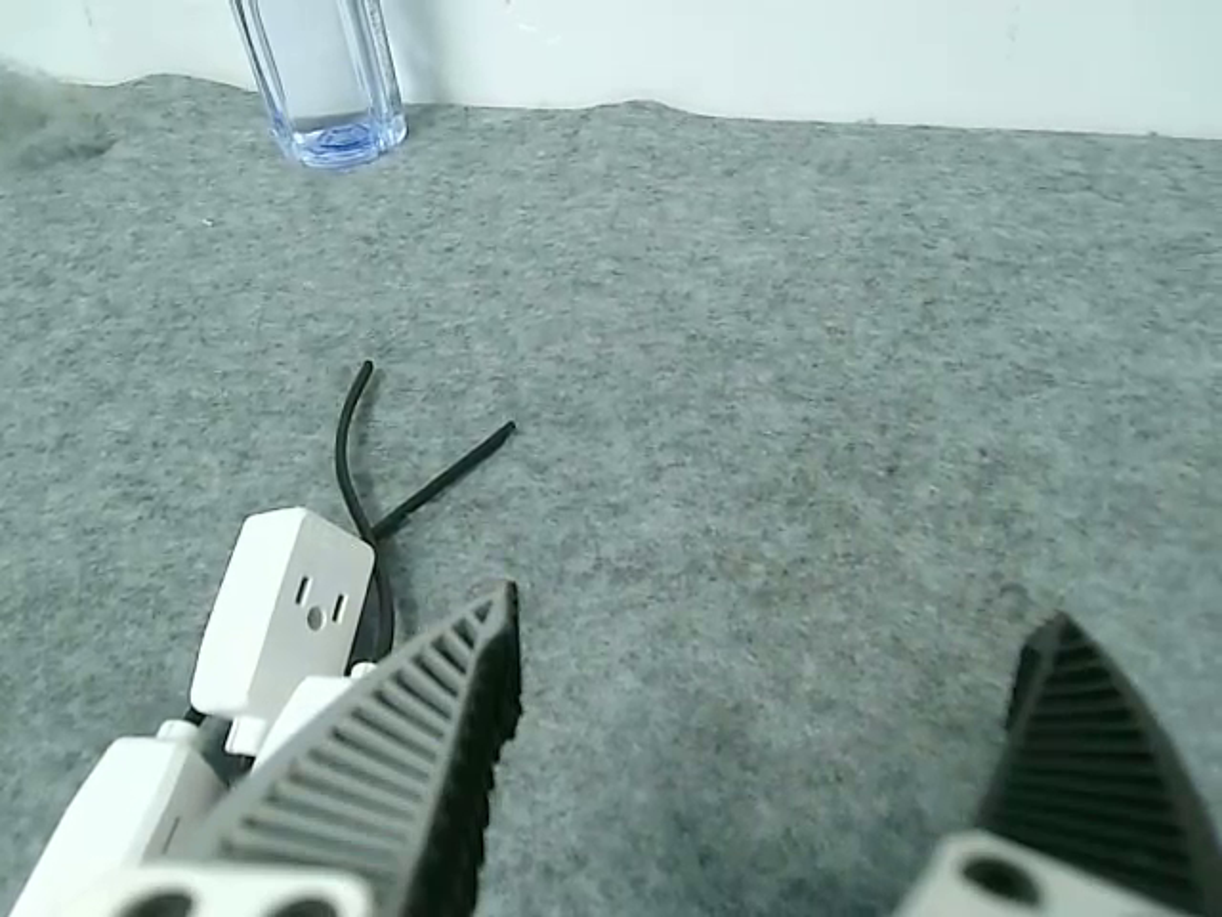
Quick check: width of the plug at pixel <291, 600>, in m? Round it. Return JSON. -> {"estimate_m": 0.03}
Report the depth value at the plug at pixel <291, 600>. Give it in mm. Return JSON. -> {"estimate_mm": 206}
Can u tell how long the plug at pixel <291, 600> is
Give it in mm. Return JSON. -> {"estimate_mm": 57}
